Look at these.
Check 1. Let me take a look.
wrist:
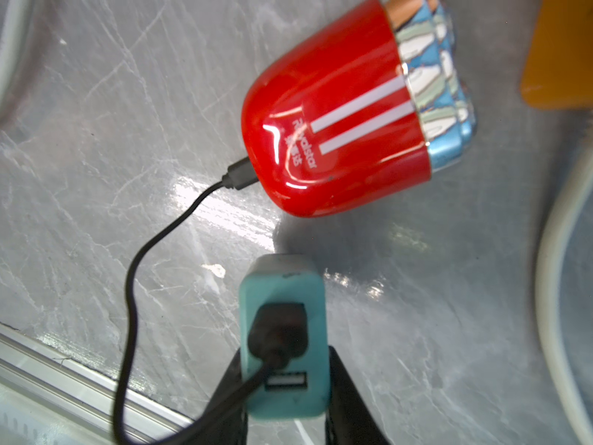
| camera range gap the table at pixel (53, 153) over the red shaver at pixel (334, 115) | 59 mm |
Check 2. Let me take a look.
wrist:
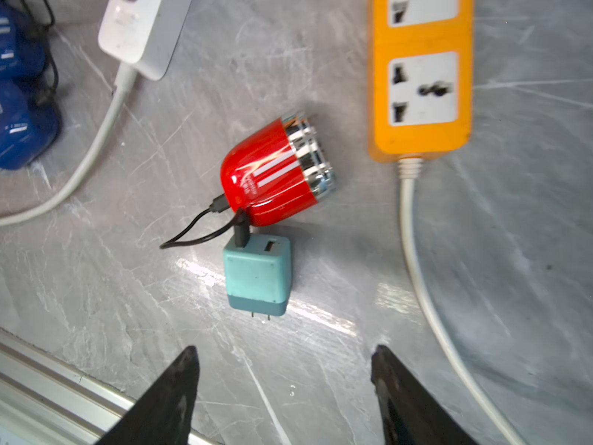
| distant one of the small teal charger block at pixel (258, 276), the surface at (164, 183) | the surface at (164, 183) |
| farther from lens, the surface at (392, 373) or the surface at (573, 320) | the surface at (573, 320) |
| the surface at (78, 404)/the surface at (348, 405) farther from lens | the surface at (78, 404) |
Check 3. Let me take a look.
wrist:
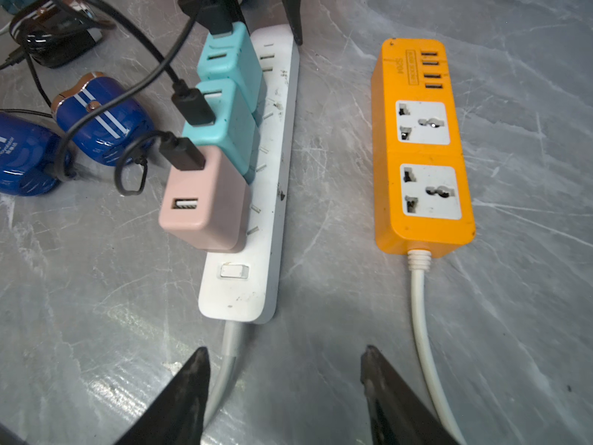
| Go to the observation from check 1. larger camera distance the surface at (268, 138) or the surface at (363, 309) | the surface at (363, 309) |
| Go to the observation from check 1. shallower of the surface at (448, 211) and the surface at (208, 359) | the surface at (448, 211) |
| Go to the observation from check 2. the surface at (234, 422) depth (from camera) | 206 mm |
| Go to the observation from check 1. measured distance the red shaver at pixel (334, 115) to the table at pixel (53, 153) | 159 mm |
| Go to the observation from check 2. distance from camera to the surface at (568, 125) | 154 mm |
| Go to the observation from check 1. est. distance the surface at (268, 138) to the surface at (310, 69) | 22 mm |
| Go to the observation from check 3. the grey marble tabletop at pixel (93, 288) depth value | 169 mm |
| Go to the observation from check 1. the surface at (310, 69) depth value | 73 mm |
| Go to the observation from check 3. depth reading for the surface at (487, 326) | 162 mm |
